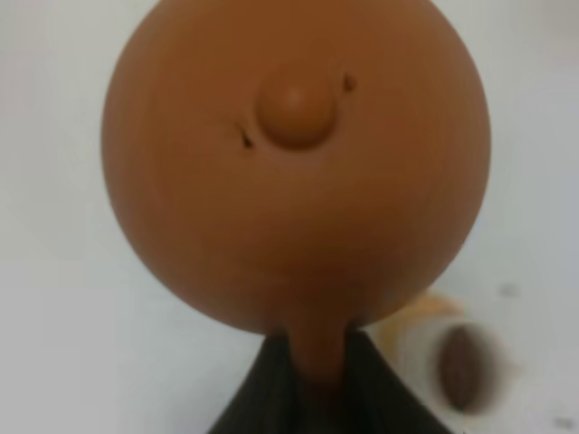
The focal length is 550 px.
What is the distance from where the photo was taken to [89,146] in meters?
0.286

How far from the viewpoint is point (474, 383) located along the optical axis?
1.045ft

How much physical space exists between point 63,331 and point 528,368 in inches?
11.67

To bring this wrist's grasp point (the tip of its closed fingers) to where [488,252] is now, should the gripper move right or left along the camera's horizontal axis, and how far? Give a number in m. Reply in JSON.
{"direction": "right", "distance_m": 0.134}

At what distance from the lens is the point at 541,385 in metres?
0.379

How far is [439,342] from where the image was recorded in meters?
0.311

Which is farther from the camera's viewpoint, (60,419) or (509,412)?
(509,412)

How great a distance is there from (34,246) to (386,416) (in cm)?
23.1

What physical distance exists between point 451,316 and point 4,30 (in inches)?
11.03

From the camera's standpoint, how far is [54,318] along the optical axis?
0.267 m

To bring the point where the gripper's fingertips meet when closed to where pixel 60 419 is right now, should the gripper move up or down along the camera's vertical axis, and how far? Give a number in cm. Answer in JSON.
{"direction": "down", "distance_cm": 6.5}

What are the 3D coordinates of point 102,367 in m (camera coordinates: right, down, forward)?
(-0.093, 0.073, 0.274)

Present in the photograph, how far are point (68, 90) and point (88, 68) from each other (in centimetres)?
1.7

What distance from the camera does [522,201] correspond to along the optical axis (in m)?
0.407

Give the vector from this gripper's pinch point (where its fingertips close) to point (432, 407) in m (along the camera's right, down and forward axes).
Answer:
(0.073, 0.072, 0.179)

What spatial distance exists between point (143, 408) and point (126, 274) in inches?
2.66

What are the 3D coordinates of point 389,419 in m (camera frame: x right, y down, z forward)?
(0.015, 0.030, 0.082)

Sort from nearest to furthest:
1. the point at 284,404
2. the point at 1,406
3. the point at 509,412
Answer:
the point at 284,404 < the point at 1,406 < the point at 509,412

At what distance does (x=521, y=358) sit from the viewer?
378 mm

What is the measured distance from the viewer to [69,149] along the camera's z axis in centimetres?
28.1

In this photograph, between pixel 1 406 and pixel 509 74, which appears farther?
pixel 509 74

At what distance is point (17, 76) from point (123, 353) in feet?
0.486

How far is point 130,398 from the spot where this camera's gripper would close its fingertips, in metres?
0.187

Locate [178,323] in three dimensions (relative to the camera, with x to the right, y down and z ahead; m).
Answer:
(-0.059, 0.055, 0.290)

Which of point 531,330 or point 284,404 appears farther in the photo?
point 531,330

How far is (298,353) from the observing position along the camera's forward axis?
10.6 centimetres

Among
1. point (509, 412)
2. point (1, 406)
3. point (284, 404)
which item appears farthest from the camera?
point (509, 412)
